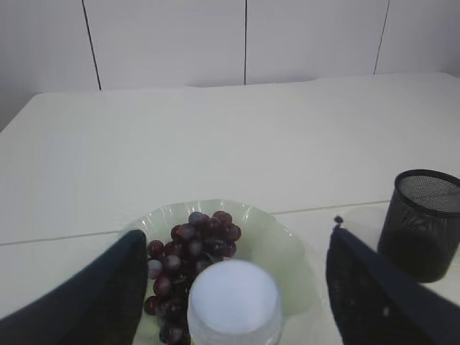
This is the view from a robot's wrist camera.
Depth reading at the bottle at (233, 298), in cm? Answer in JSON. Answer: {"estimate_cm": 15.5}
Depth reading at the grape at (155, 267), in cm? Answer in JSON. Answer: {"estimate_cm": 33.9}
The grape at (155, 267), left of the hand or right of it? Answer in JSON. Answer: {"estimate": "left"}
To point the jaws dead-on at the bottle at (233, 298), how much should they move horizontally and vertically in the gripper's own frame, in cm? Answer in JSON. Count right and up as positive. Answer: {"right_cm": -0.1, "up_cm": -3.9}
